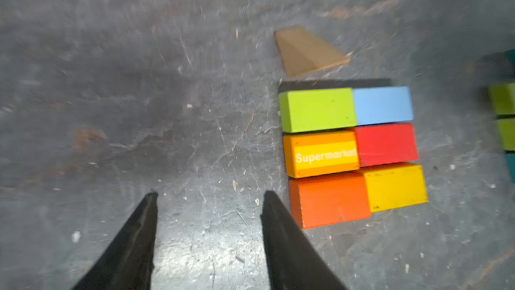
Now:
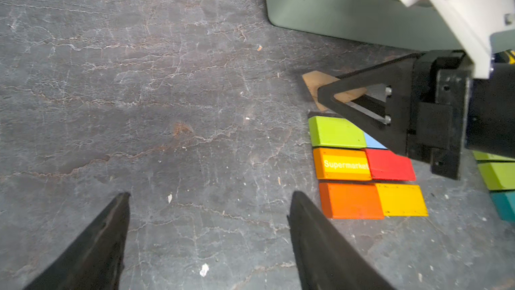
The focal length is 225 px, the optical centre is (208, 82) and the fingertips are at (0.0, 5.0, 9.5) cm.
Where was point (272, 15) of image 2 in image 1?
out of view
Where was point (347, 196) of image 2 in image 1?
[325, 195]
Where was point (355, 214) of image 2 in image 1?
[333, 217]
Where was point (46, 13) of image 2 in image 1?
out of view
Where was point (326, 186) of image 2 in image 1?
[297, 187]
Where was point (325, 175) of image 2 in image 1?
[296, 173]
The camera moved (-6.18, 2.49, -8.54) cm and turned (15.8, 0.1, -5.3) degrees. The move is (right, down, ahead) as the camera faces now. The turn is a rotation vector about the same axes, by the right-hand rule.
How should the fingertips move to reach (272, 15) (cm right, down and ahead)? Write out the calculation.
Same point in image 1: out of view, so can't triangulate
Depth ≈ 29.0 cm
Right of the camera ≈ 8.2 cm
Down from the camera ≈ -8.0 cm
From the fingertips = (right, down, depth) − fingertips = (8.2, -8.0, 29.0) − (0.0, 5.0, 9.5) = (8.2, -13.0, 19.5) cm
Would the fingertips close on that exact spot? no
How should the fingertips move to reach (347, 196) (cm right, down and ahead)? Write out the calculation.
Same point in image 1: (325, 195)
Lens distortion: small
Corrected for the turn = (325, 195) rotated by (-15.8, -0.1, 5.3) degrees = (334, 302)
Disparity in y = 302 − 196 = 106 px
Pixels from centre = 302 − 82 = 220 px
Depth = (focal length × move down − pixels from centre × move ahead) ÷ disparity = (225 × 2.49 − 220 × (-8.54)) ÷ 106 = (560.25 − (-1878.8)) ÷ 106 = 2439.05 ÷ 106 = 23.0 cm
Right of the camera ≈ 14.2 cm
Down from the camera ≈ 10.9 cm
From the fingertips = (right, down, depth) − fingertips = (14.2, 10.9, 23.0) − (0.0, 5.0, 9.5) = (14.2, 5.9, 13.5) cm
Would the fingertips close on that exact spot? no
